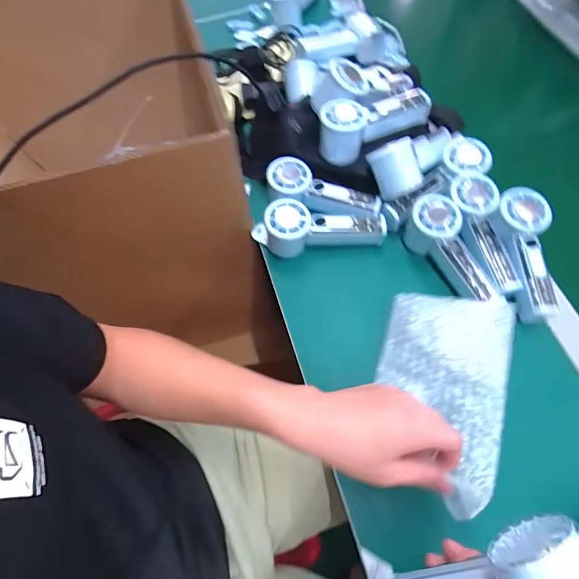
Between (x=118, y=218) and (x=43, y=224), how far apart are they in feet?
0.23

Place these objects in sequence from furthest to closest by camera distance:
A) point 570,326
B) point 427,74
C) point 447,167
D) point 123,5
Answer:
1. point 427,74
2. point 123,5
3. point 447,167
4. point 570,326

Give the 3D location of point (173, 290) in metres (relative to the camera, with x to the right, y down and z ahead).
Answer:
(-0.156, 0.001, 0.482)

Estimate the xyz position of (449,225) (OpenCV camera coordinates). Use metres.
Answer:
(0.189, -0.076, 0.426)

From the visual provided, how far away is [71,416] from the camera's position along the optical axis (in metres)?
0.26

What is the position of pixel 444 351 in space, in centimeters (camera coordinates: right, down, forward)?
(16.1, 6.5, 37.5)

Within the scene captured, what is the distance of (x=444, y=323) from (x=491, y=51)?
1167 millimetres

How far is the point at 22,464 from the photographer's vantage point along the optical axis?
201 mm

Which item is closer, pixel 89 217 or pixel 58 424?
pixel 58 424

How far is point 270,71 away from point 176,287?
410mm

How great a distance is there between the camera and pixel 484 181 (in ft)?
1.46

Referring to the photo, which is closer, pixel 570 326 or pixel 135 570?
pixel 135 570

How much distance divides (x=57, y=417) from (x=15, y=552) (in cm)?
8.1

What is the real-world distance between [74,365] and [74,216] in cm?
15.7

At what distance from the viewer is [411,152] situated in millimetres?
436

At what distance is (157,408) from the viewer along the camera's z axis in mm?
346

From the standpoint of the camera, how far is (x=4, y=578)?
6.84 inches

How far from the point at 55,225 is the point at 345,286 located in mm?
347

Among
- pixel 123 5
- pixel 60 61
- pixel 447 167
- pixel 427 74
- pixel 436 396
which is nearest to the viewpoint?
pixel 436 396

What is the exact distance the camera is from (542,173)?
82.1 cm

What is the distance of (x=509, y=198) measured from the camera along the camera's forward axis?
44.0 centimetres

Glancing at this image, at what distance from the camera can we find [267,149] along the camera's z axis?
508 mm

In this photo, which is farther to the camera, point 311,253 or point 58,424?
point 311,253
